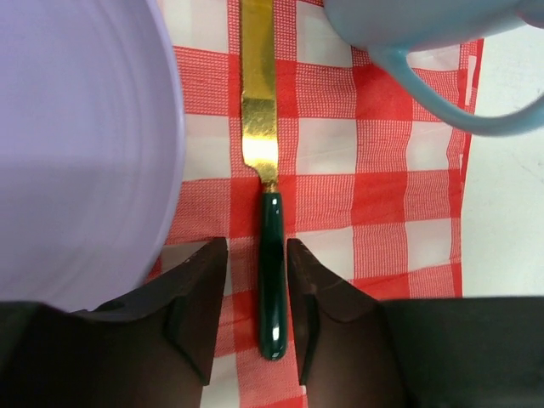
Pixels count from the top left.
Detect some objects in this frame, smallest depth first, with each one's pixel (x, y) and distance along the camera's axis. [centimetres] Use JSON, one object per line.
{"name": "lavender plate", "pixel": [92, 138], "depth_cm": 12.6}
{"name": "light blue mug", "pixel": [389, 30], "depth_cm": 13.1}
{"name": "green handled gold knife", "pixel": [258, 97], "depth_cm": 14.8}
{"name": "red white checkered cloth", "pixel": [371, 182], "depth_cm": 17.4}

